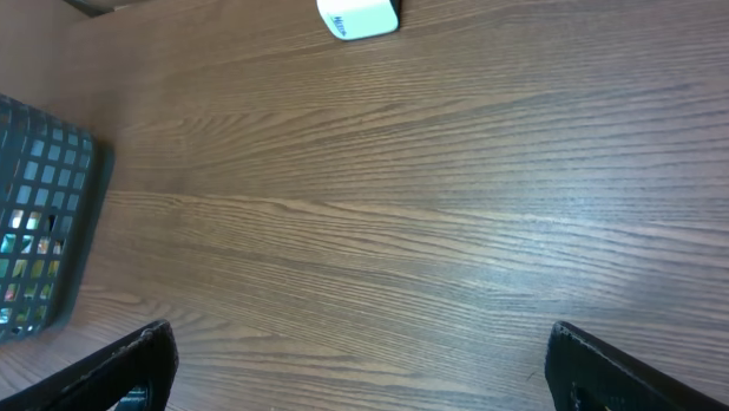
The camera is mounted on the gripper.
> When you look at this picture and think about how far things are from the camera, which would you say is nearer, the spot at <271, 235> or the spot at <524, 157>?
The spot at <524, 157>.
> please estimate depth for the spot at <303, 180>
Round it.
About 48 cm.
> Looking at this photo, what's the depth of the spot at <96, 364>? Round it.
About 7 cm.
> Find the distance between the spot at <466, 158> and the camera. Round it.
About 39 cm.
